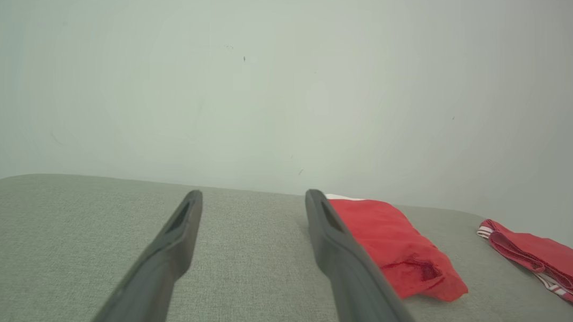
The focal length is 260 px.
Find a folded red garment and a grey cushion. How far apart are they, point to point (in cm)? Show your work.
Folded red garment: pixel (392, 247), depth ~ 28.9 cm
Grey cushion: pixel (16, 264), depth ~ 25.9 cm
Gap in the image plane ~ 41.0 cm
Depth gap = 28.9 - 25.9 = 3.0 cm
Straight-line distance = sqrt(gap in the image plane**2 + depth gap**2) = sqrt(41.0**2 + 3.0**2) = 41.1 cm
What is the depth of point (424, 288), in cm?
28.0
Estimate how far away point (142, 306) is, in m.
0.06
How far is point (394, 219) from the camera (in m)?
0.36
